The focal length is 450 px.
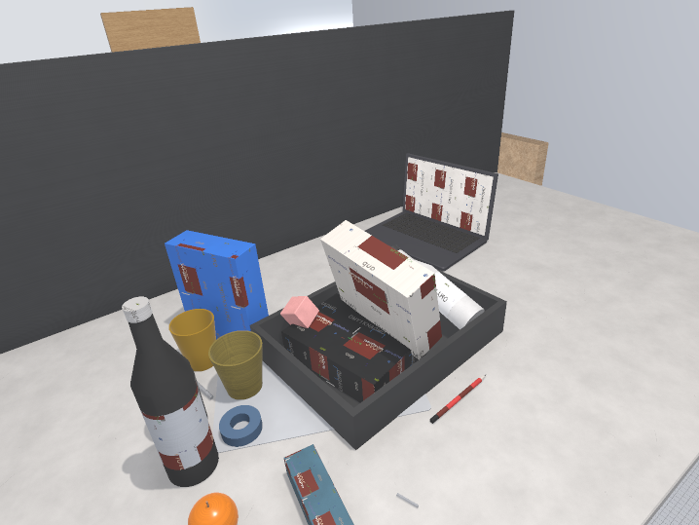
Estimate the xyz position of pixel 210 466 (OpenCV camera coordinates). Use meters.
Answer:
(-0.205, 0.301, 0.674)

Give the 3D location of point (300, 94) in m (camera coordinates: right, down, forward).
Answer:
(-0.122, -0.418, 1.115)

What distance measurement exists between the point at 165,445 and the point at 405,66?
3.649ft

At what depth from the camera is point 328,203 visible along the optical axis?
1297 mm

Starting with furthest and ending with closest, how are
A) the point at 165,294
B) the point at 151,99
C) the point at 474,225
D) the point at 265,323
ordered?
the point at 474,225 > the point at 165,294 > the point at 151,99 > the point at 265,323

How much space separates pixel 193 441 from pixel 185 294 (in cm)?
35.2

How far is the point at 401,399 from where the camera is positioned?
0.738 m

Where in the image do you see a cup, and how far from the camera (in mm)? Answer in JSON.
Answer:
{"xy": [236, 352], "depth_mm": 830}

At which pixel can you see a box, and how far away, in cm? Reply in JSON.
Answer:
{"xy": [385, 286], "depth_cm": 70.6}

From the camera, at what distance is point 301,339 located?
83.0cm

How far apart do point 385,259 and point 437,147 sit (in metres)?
0.858

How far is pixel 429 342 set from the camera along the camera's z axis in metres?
0.784

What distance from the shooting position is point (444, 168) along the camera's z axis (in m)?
1.253

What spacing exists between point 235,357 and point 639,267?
960 mm

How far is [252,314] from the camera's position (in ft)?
2.840

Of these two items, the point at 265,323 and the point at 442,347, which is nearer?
the point at 442,347

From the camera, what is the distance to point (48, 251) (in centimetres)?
92.9

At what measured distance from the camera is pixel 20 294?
3.054 ft

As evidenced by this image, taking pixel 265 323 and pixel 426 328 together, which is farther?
pixel 265 323
